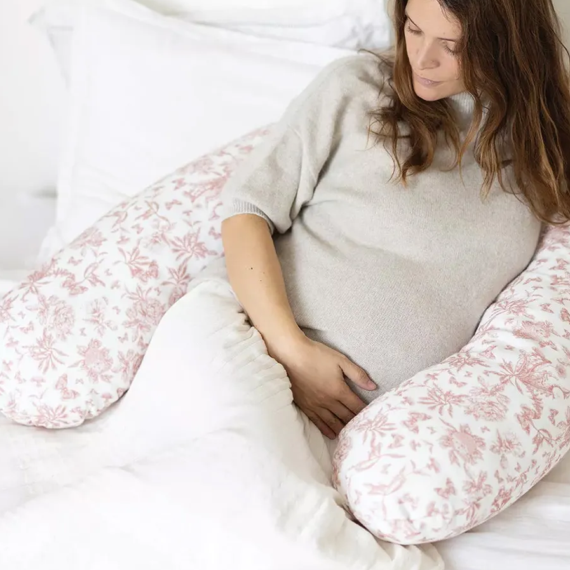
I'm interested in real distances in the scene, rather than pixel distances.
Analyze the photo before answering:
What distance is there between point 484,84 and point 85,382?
64cm

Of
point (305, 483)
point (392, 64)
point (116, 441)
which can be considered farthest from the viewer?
point (392, 64)

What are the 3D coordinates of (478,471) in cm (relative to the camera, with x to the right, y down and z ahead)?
(21, 20, 93)

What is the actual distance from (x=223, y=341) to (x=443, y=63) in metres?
0.45

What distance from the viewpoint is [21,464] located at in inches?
41.6

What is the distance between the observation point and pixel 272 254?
1.15 metres

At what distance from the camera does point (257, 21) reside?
59.9 inches

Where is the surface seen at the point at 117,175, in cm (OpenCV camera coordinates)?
(-29, -19, 150)

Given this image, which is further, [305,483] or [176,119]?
[176,119]

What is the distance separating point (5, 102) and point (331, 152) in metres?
0.85

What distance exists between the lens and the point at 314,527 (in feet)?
2.88

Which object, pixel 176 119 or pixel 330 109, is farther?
pixel 176 119

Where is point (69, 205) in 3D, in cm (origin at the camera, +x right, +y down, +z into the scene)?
(-37, -14, 151)

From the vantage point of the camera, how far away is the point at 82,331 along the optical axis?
3.69 ft

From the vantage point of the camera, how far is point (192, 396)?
1017 mm

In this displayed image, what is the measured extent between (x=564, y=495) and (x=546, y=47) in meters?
0.58

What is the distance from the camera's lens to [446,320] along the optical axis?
3.71ft

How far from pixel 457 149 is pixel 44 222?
0.87m

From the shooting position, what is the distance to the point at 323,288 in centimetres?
115

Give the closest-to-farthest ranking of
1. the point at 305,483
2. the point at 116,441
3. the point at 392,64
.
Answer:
the point at 305,483 → the point at 116,441 → the point at 392,64

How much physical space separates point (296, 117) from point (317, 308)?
0.90 feet

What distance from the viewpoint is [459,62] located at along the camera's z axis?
1112 millimetres

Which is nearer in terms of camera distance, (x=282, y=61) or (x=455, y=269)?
(x=455, y=269)
